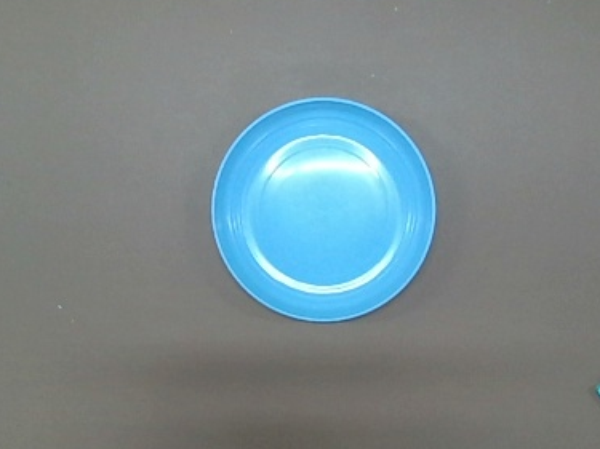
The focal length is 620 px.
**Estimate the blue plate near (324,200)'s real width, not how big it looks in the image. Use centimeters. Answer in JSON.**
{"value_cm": 19.6}

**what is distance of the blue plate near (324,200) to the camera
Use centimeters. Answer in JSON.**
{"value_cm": 56.1}

